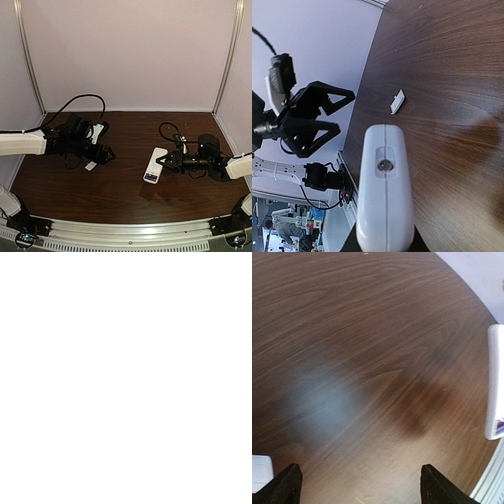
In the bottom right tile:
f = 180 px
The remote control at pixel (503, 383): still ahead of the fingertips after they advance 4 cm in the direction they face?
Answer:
yes
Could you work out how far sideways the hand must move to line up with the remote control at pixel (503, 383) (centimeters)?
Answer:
Compared with the fingertips, the remote control at pixel (503, 383) sits off to the side by 15.2 cm to the right.
